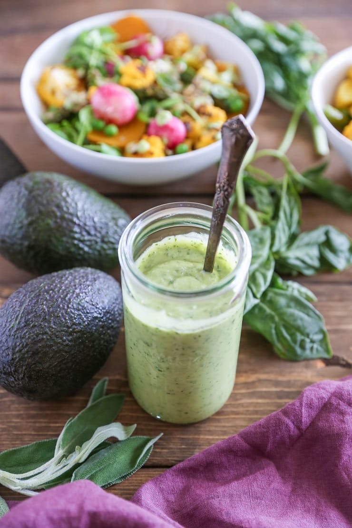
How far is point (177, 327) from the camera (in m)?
0.564
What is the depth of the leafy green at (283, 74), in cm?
77.1
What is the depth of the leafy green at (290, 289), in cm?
64.8
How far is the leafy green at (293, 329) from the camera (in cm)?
62.9
